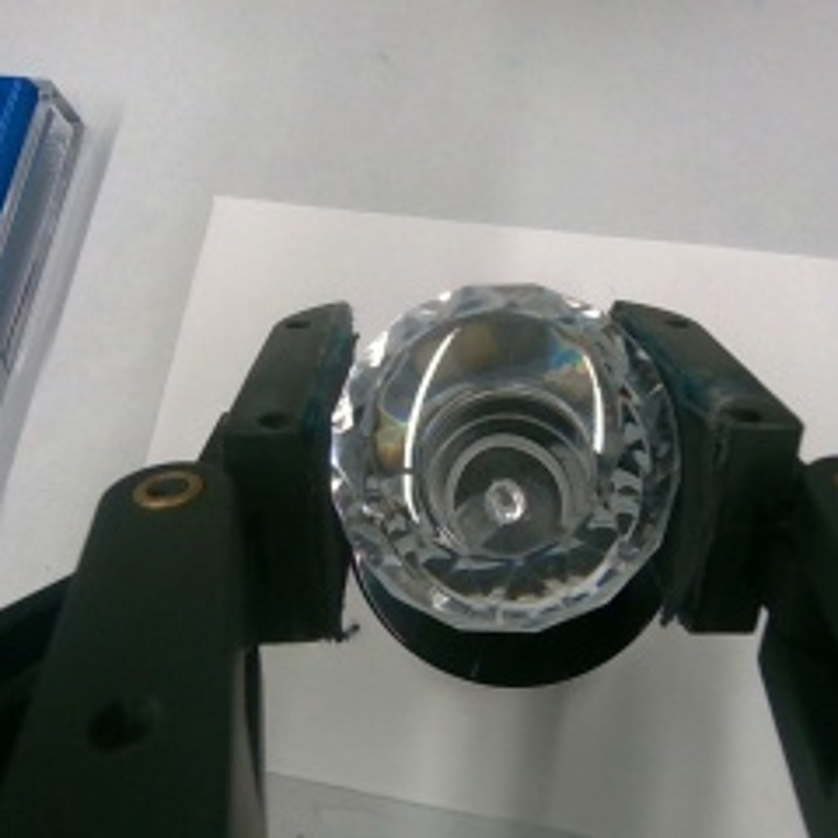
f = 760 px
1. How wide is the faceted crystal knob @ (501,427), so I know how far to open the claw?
40 mm wide.
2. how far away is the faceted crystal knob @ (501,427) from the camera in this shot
Roughly 92 mm from the viewpoint.
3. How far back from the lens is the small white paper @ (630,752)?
I'd say 123 mm.
